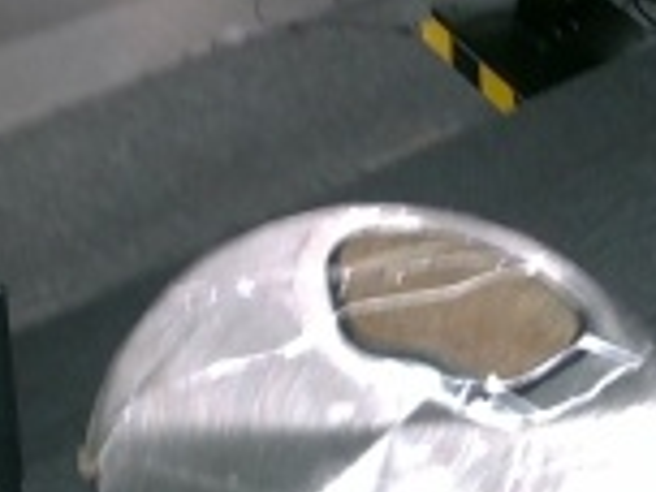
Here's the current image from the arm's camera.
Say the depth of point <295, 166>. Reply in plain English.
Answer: The scene depth at point <295, 166> is 1.76 metres.
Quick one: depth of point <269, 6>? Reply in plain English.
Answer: From the lens, point <269, 6> is about 2.01 metres away.
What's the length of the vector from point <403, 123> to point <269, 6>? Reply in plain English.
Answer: In the real scene, point <403, 123> and point <269, 6> are separated by 0.42 metres, point to point.
